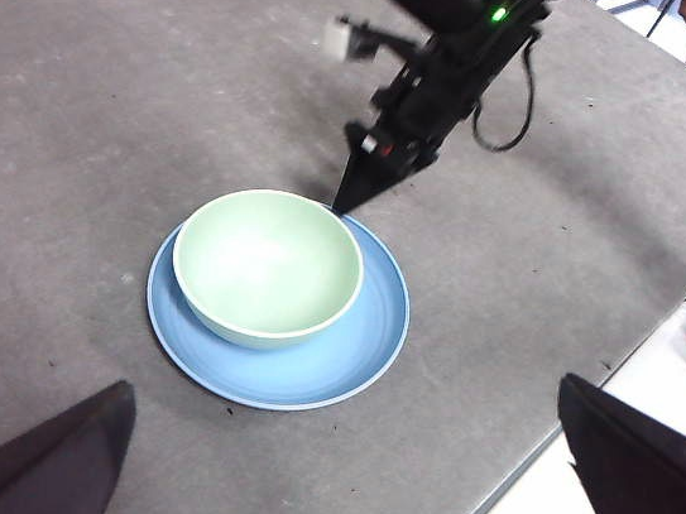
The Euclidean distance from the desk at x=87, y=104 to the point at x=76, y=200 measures 13 cm.
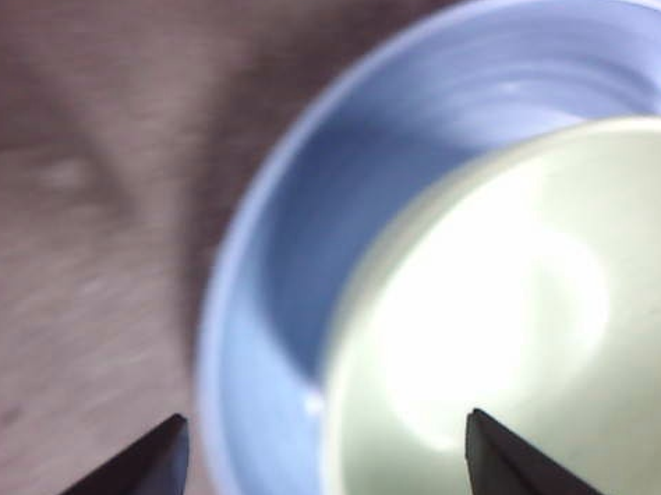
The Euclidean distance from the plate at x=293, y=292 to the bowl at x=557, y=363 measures 9 cm.
